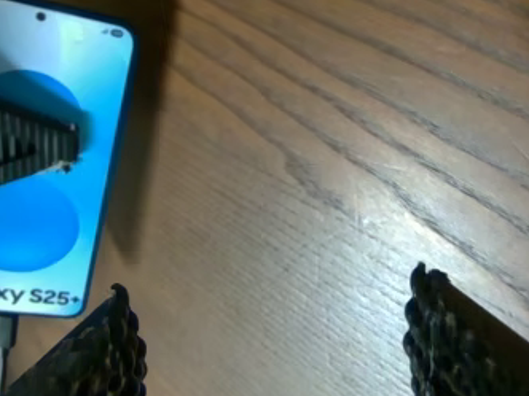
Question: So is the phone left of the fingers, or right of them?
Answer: Left

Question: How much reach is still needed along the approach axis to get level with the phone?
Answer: About 5.0 inches

